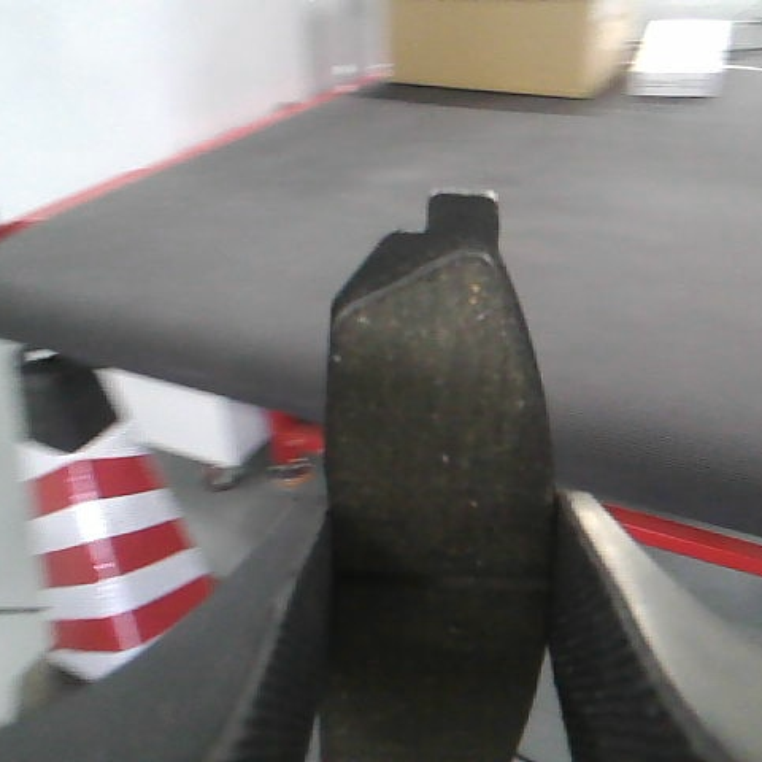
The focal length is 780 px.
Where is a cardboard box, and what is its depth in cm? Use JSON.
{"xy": [499, 45], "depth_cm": 151.1}
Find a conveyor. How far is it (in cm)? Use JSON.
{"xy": [729, 270], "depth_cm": 83.2}
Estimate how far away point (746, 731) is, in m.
0.064
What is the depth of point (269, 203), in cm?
107.4
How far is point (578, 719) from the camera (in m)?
0.099
